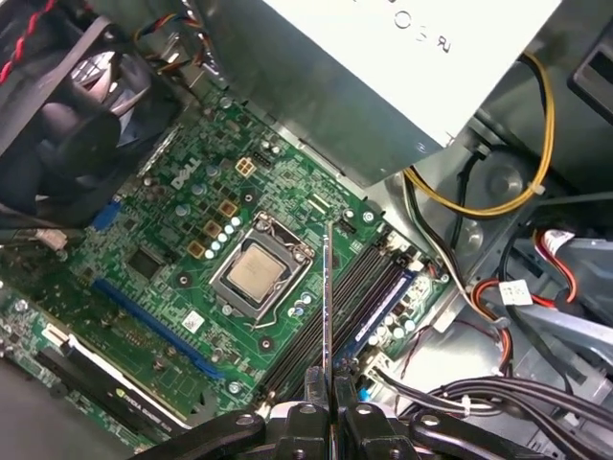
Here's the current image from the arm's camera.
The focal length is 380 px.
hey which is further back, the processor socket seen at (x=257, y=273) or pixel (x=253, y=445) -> The more distant is the processor socket seen at (x=257, y=273).
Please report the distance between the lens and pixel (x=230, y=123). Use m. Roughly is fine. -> It's 0.27 metres away.
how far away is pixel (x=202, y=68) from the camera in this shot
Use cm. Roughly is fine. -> Approximately 25 centimetres.
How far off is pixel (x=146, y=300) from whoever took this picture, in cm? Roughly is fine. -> Somewhere near 27 centimetres.
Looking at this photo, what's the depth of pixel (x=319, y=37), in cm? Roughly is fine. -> I'd estimate 13 centimetres.
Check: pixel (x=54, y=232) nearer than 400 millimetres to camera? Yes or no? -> Yes.
